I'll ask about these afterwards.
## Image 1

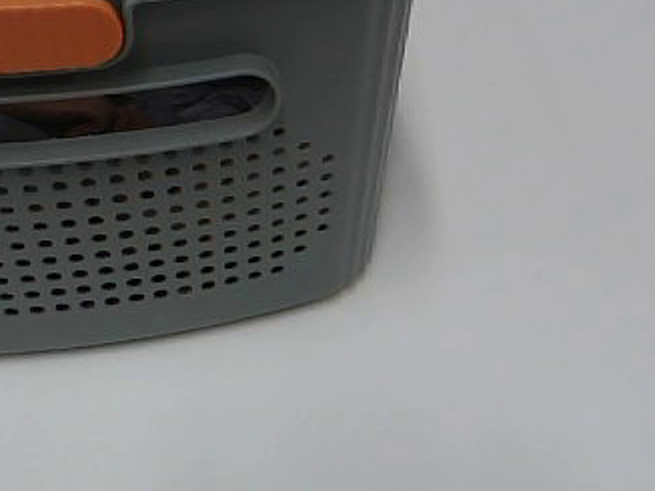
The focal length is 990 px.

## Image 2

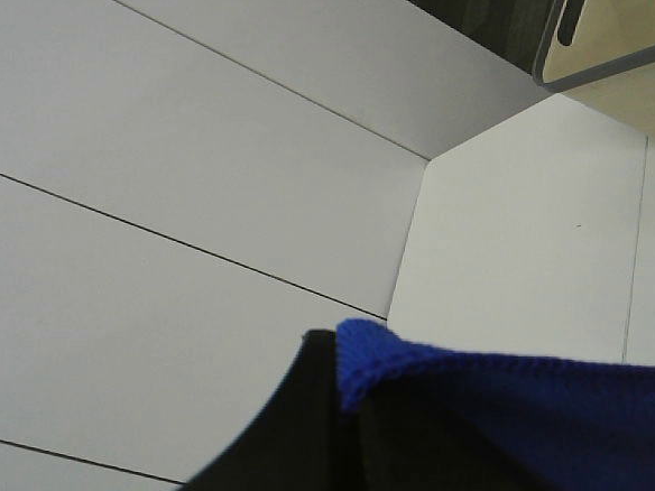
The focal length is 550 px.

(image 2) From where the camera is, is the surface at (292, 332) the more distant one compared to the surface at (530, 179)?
Yes

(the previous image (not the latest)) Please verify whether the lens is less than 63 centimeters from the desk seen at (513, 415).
Yes

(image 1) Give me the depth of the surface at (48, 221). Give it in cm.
Depth: 36.9 centimeters.

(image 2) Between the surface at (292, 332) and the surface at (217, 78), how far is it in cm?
Close to 55.2 centimeters.

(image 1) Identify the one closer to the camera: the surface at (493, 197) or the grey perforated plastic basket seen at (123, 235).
Pretty sure it's the grey perforated plastic basket seen at (123, 235).

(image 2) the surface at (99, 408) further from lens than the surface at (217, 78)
No

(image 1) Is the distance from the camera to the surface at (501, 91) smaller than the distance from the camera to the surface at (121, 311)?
No

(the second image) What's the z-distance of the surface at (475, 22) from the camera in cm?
It's about 286.7 centimeters away.

